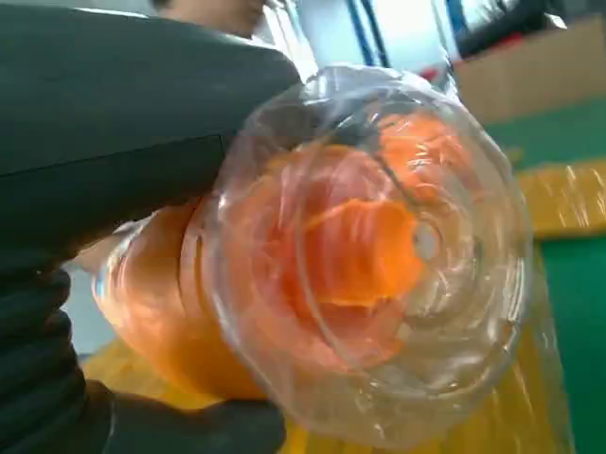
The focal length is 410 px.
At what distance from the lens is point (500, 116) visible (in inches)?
23.91

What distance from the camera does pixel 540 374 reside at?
0.487 feet

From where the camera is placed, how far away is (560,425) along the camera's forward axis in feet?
0.413

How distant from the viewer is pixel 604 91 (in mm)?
534

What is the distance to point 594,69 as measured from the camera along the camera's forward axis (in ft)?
1.736

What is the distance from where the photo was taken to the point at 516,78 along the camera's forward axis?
1.886 ft

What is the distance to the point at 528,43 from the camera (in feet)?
1.816

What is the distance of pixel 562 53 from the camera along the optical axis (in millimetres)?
539
